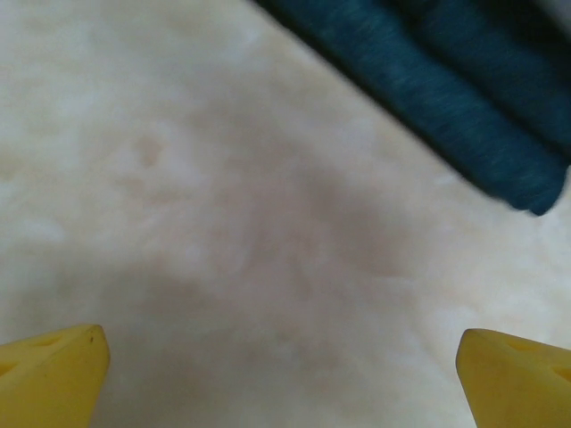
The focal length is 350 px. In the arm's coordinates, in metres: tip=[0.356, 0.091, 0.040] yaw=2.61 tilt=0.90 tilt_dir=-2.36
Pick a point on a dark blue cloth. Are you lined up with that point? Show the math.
Dark blue cloth: at (446, 89)
Where the gripper would land if lowered vertically: (256, 349)
Error right in the image ≈ 0.063 m
Error up in the image ≈ 0.094 m
Image right, in the arm's axes = (cos(yaw), sin(yaw)) = (cos(2.61), sin(2.61)) = (-0.862, 0.507)
Image up, in the arm's axes = (-sin(yaw), cos(yaw)) = (-0.507, -0.862)
Move = error right * image right + error up * image up = 0.063 * (-0.862, 0.507) + 0.094 * (-0.507, -0.862) = (-0.102, -0.049) m
Target = tip + move = (0.356, 0.091) + (-0.102, -0.049) = (0.254, 0.042) m
Length of the move = sqrt((-0.102)^2 + (-0.049)^2) = 0.113 m
Lined up (within 0.02 m)? 0.113 >= 0.02, so no
